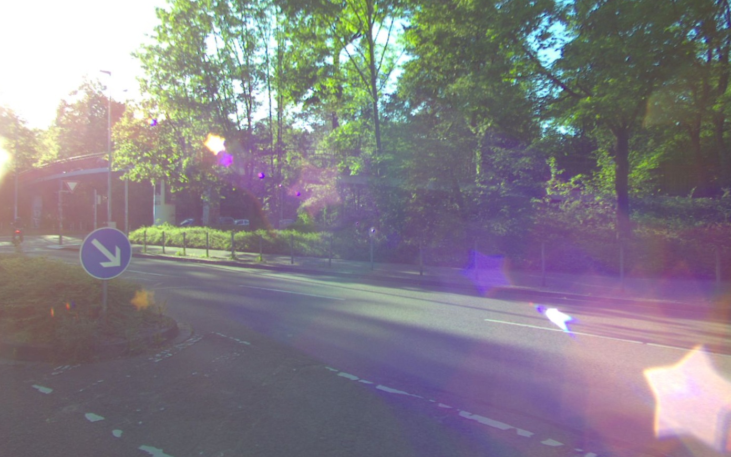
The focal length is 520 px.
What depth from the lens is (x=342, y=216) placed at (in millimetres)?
34727

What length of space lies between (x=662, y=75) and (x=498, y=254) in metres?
6.20

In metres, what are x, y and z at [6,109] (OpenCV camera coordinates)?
(-36.38, -11.66, 50.56)

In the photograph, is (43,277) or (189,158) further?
(189,158)

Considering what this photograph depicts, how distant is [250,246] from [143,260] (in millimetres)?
4338

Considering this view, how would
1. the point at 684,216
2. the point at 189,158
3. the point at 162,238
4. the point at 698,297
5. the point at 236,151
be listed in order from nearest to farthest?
the point at 698,297, the point at 684,216, the point at 236,151, the point at 189,158, the point at 162,238

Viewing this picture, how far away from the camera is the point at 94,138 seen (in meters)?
62.3

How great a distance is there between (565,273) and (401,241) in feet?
18.9

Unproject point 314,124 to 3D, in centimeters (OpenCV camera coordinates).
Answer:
(-222, -436, 2229)

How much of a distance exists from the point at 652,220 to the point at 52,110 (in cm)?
7498

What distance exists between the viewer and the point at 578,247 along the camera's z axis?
47.3 feet

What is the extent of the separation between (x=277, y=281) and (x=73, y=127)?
6320cm

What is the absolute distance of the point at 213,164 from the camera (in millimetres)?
22019

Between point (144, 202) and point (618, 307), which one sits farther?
point (144, 202)

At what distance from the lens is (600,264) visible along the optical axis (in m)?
13.7

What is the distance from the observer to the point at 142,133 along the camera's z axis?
2771 cm

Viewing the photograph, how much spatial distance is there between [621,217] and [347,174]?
13943 mm

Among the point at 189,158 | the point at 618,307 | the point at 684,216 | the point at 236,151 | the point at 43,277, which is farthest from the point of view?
the point at 189,158

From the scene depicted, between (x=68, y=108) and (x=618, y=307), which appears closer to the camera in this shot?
(x=618, y=307)

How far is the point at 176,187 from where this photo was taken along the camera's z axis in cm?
2844

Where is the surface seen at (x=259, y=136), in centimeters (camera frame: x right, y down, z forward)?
(-485, -405, 2353)

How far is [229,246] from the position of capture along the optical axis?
22.6 metres

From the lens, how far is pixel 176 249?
25.1 meters
